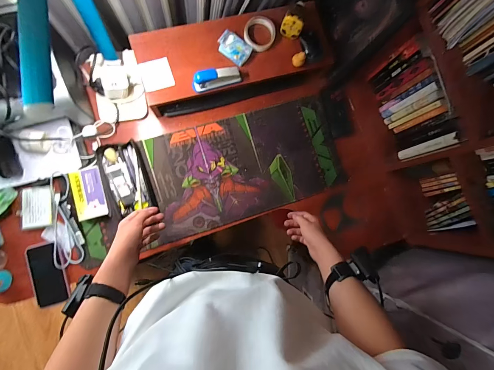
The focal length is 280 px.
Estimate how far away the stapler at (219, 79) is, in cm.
70.8
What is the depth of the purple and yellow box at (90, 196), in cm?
72.7
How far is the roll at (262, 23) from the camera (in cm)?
75.2
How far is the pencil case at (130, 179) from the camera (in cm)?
74.6
